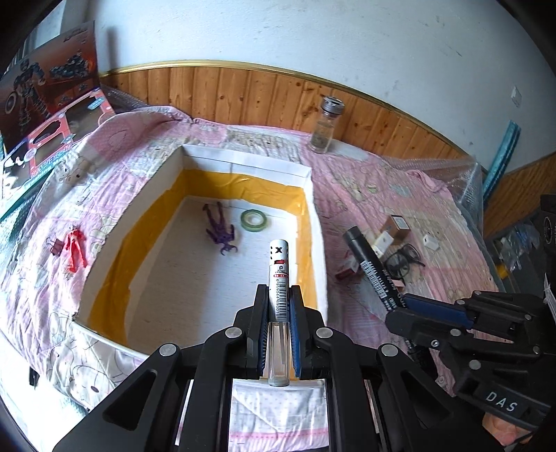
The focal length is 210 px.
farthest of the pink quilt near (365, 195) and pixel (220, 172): The pink quilt near (365, 195)
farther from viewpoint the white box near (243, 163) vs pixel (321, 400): The white box near (243, 163)
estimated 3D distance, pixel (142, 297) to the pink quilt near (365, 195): 0.57 meters
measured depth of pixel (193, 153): 0.32 meters
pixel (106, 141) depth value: 0.40 meters
